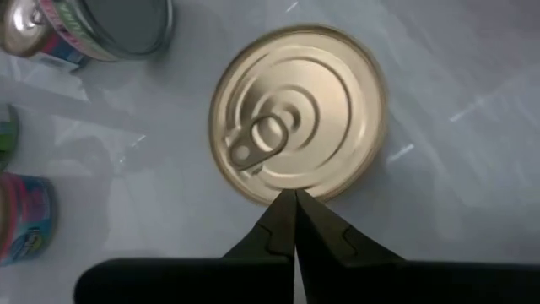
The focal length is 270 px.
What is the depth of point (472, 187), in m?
0.13
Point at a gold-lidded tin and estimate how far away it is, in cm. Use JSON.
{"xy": [297, 113], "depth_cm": 12.6}
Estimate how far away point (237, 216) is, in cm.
17.9
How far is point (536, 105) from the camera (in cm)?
12.4
